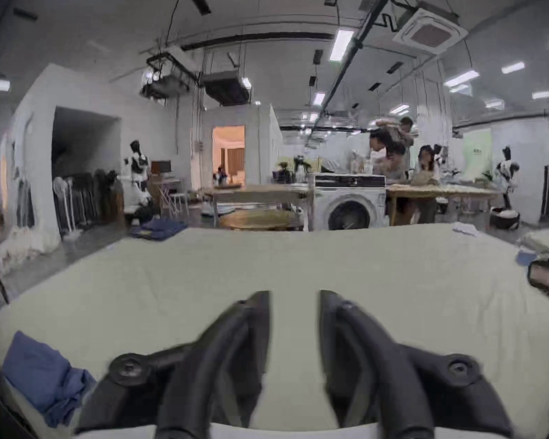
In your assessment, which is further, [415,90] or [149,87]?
[415,90]

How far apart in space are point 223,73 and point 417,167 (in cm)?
500.5

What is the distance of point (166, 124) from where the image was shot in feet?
16.68

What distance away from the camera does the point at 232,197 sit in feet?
5.15

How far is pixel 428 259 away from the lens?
1.817 feet

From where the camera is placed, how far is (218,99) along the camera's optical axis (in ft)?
16.95

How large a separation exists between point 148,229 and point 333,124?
29.986 ft

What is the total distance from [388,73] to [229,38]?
6751 mm

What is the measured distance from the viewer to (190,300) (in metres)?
0.44

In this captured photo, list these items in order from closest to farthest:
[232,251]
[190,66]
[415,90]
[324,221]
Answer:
[232,251]
[324,221]
[190,66]
[415,90]

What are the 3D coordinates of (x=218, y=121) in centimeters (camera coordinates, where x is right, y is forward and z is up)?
(-190.9, 588.5, 318.9)

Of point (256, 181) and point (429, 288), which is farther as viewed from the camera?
point (256, 181)

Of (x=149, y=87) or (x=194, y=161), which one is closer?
(x=149, y=87)

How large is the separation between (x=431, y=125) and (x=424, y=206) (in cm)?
501.9

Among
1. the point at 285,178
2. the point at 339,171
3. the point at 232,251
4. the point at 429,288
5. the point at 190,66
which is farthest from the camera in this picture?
the point at 190,66

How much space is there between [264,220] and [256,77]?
791.5 centimetres

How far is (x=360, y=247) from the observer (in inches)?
29.16

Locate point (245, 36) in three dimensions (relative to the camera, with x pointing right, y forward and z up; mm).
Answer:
(-684, 2788, 3626)

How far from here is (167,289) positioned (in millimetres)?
476

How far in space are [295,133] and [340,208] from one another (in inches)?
312.22

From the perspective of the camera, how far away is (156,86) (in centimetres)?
401.2

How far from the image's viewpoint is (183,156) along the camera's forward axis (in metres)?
5.50

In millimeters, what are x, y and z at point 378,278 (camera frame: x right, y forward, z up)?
(293, 501, -174)
